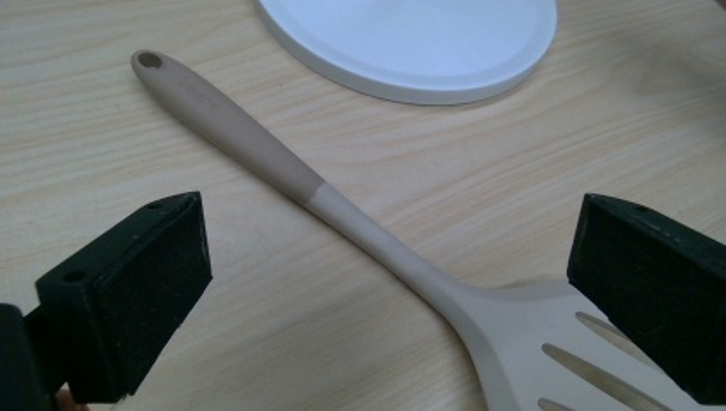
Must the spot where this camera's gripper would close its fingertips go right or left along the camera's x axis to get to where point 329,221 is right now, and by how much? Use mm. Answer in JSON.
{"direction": "left", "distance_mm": 25}

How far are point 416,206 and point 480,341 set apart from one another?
6.9 cm

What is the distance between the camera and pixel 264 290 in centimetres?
15.8

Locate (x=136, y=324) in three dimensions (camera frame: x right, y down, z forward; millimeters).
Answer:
(-40, 21, 65)

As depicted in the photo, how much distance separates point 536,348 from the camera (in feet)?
0.47

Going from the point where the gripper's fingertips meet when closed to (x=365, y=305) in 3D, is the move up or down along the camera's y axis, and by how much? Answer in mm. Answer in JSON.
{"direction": "down", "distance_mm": 41}

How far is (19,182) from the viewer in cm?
16.2

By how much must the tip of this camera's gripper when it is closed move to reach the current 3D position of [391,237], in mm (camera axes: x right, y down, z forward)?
(3, 12, 56)

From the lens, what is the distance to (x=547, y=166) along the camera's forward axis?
210 millimetres

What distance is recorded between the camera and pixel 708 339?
0.06 m

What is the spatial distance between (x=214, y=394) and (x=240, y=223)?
7.0 cm

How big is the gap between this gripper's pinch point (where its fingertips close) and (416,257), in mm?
61

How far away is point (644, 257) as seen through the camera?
0.07 m

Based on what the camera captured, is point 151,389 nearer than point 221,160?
Yes

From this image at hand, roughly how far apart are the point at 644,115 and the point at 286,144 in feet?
0.75

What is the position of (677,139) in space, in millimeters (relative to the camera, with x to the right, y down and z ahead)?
(201, -42, 235)

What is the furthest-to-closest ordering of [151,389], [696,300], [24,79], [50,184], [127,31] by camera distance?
1. [127,31]
2. [24,79]
3. [50,184]
4. [151,389]
5. [696,300]

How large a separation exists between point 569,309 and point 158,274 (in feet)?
0.49

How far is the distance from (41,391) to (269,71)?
189 mm

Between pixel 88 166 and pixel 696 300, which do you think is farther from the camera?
pixel 88 166

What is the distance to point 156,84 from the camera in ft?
0.58

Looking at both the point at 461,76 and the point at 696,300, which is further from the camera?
the point at 461,76

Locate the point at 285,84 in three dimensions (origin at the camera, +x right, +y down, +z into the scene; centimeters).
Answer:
(-4.3, -6.7, 20.6)

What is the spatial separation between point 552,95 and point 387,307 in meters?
0.17

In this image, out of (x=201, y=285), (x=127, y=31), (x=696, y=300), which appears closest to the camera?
(x=696, y=300)

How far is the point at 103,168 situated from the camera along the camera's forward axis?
17.0 centimetres

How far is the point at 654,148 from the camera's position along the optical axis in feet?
0.75
